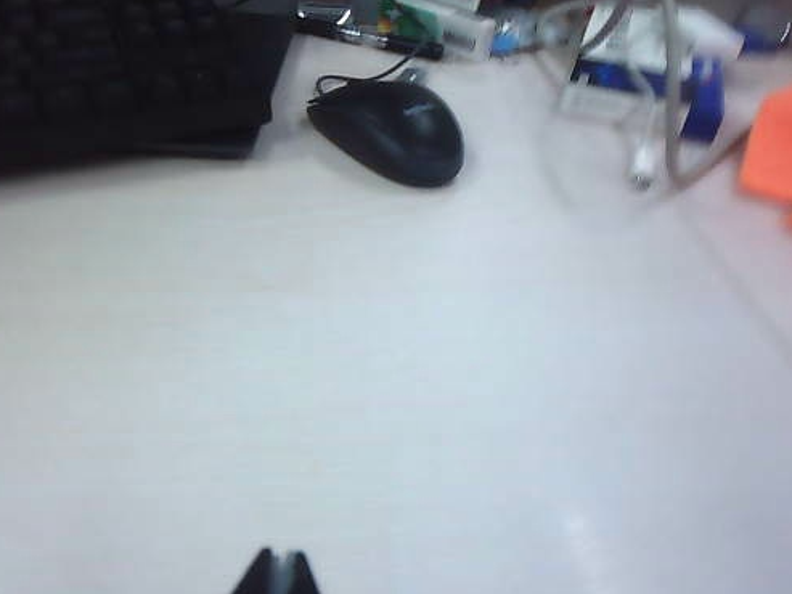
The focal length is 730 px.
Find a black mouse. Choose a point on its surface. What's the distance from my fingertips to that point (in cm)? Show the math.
Where the fingertips would meet: pixel (281, 560), depth ≈ 9.5 cm
Black mouse: pixel (397, 129), depth ≈ 39.1 cm
Forward = object depth − fingertip depth = 39.1 − 9.5 = 29.6 cm
Right of the fingertips ≈ 3.3 cm
Down from the fingertips ≈ -11.3 cm
Straight-line distance = √(forward² + right² + down²) = √(29.6² + 3.3² + (-11.3)²) = 31.9 cm
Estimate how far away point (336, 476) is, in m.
0.25
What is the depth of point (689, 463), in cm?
26.0
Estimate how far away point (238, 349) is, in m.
0.29
